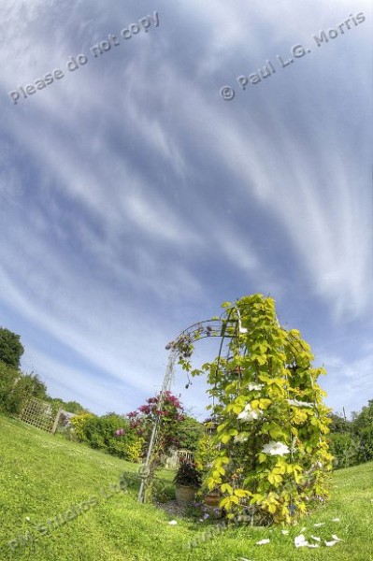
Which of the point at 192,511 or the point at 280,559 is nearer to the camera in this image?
the point at 280,559

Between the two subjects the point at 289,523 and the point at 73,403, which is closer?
the point at 289,523

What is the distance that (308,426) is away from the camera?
5.84 m

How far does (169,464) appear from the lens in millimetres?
18516

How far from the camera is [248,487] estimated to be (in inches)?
200

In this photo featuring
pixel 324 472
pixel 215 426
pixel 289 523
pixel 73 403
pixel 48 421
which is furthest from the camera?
pixel 73 403

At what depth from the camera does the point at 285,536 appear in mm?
4348

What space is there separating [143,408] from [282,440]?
3518 mm

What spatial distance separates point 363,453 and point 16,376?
16.3m

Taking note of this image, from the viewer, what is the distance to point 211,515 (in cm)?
628

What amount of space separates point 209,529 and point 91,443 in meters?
17.4

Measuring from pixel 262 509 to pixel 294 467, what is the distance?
2.37ft

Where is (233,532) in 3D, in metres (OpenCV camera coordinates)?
(0.59, 3.20, 4.67)

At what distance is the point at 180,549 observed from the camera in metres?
4.22

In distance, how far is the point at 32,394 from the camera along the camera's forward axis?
18.5 metres

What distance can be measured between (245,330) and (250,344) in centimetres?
24

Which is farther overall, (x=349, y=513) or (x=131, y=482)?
(x=131, y=482)

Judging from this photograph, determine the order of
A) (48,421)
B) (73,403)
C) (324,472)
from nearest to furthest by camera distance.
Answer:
(324,472), (48,421), (73,403)

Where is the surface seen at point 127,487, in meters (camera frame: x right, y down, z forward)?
(-1.18, 4.17, 7.39)

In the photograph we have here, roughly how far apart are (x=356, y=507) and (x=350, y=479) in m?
5.13

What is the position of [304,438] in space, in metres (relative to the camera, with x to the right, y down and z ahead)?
(1.89, 2.53, 5.90)

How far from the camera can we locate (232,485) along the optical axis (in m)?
5.12

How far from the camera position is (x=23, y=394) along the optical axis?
669 inches
